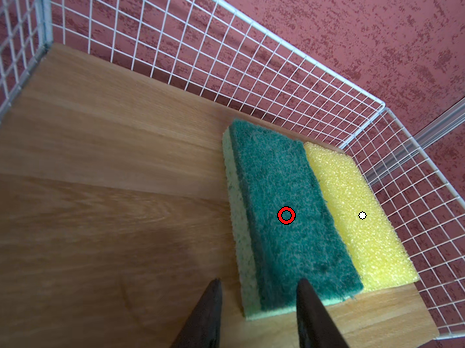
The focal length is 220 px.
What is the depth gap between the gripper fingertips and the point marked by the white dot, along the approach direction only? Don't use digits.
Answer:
three inches
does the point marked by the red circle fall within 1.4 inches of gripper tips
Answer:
nope
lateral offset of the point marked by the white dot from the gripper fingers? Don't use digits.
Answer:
right by three inches
